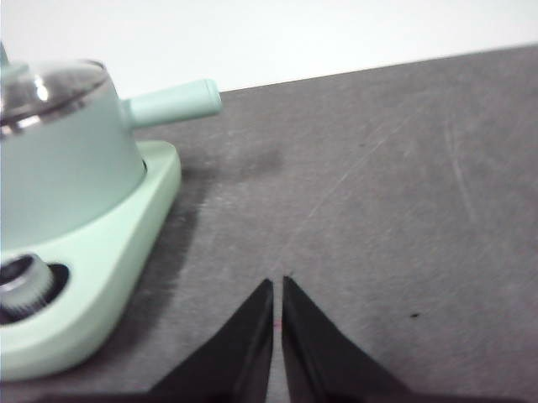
### From the gripper's perspective, how far above or below its aim is the lid seen at [39, 88], in cm?
4.9 cm up.

### Is the fingertip distance to the knob seen at [27, 279] shorter than 9.2 cm? Write 1 for yes and 0 for no.
0

### My fingers vs the lid seen at [39, 88]: how far apart, left to right, in cm?
Looks like 16.1 cm left.

### How far does the hand need to go straight ahead to be even with the lid seen at [39, 88], in cm?
16.6 cm.

